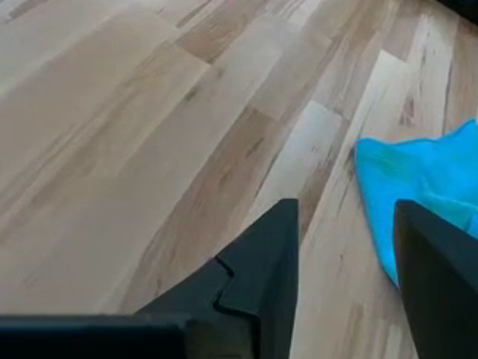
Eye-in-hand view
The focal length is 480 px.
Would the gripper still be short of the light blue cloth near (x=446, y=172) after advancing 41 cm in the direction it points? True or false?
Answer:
False
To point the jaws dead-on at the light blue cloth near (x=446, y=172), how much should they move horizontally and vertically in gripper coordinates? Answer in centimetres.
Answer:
right: 11.4; down: 12.2
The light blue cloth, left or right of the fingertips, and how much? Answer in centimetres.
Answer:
right: 11.4
